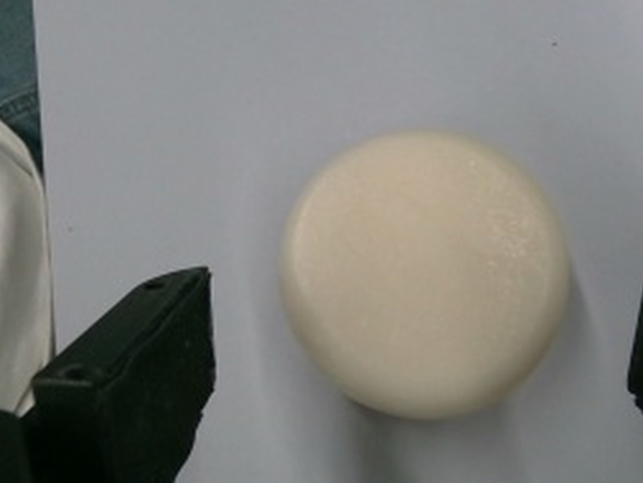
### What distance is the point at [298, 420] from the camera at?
About 142 mm

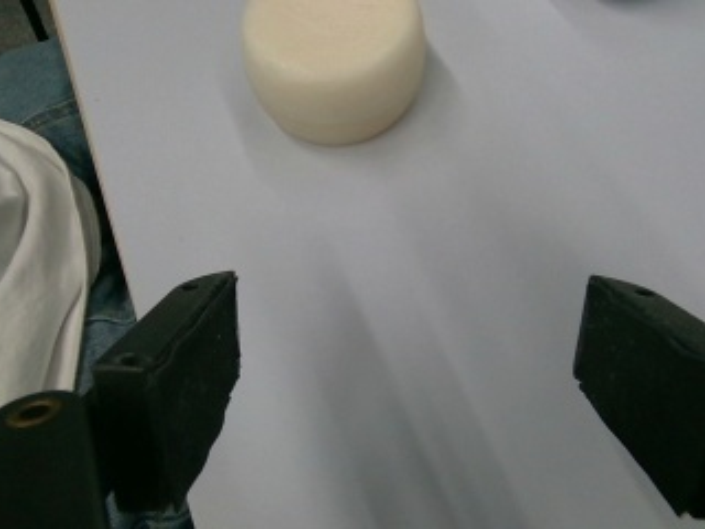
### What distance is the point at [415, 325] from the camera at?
About 149 mm

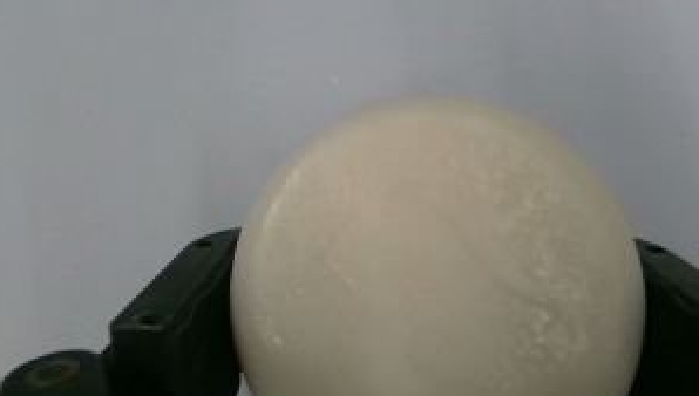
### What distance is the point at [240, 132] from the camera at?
About 114 mm

